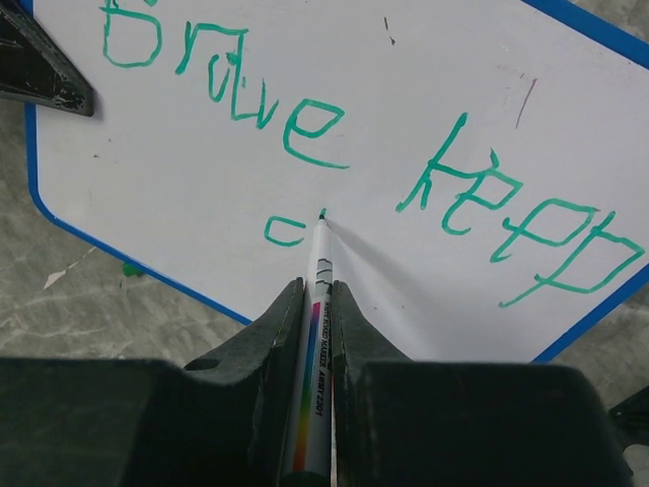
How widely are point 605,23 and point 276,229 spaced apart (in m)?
0.155

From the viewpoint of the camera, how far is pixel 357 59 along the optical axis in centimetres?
15.4

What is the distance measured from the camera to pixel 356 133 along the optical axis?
169 mm

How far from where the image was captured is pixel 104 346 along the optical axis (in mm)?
301

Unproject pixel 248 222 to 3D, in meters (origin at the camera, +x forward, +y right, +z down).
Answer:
(0.206, -0.043, -0.010)

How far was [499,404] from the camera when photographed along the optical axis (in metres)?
0.033

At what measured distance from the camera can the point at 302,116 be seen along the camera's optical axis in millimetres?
171

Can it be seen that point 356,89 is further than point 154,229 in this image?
No

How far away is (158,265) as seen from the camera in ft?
0.760

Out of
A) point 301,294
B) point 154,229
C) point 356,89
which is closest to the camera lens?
point 301,294

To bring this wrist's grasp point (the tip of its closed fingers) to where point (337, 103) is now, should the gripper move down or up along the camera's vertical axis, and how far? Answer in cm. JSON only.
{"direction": "up", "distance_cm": 7.5}

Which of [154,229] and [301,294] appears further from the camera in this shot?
[154,229]

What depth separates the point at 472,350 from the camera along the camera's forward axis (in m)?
0.212

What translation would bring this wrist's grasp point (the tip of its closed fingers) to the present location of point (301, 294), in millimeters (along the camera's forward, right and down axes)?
(-18, -5, -1)

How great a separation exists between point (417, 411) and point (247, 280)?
0.662 ft

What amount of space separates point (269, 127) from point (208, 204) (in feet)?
0.185

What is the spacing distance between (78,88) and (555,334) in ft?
0.840

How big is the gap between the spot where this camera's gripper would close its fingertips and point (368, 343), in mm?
61

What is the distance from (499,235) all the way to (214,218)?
0.140m

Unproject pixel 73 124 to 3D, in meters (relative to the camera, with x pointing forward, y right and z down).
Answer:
(0.201, -0.132, -0.060)

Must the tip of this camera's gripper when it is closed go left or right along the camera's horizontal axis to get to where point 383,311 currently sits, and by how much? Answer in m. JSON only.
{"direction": "right", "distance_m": 0.033}

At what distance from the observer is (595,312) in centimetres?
18.2

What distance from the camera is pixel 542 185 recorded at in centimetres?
16.0

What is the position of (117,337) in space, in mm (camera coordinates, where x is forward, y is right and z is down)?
(299, -163, 72)

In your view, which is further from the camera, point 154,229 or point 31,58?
point 154,229

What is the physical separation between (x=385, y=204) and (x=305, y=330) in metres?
0.085

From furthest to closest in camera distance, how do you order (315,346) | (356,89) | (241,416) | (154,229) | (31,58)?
(154,229) > (31,58) > (356,89) > (315,346) > (241,416)
